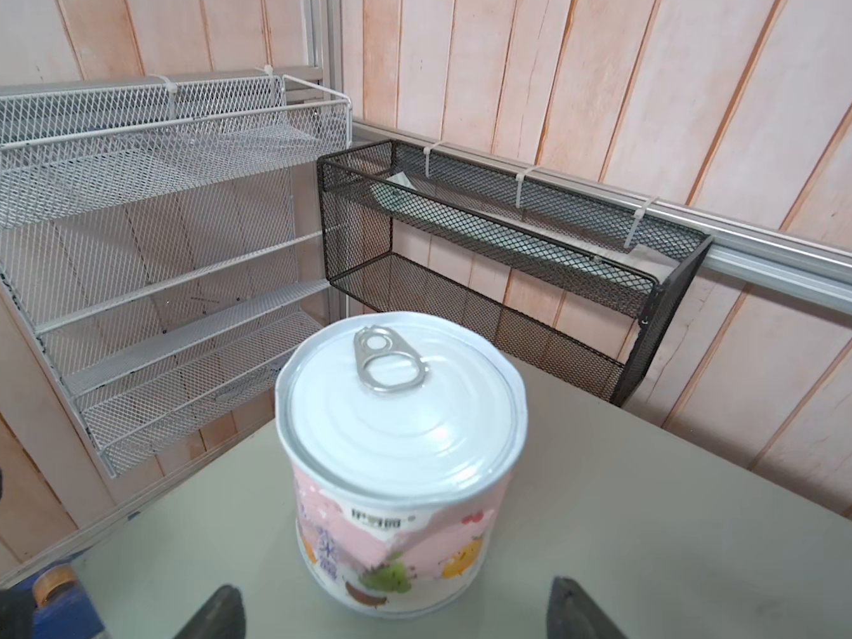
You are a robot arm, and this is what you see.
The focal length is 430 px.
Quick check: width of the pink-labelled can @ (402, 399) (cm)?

About 5.9 cm

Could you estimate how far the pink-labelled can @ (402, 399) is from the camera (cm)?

About 12.6 cm

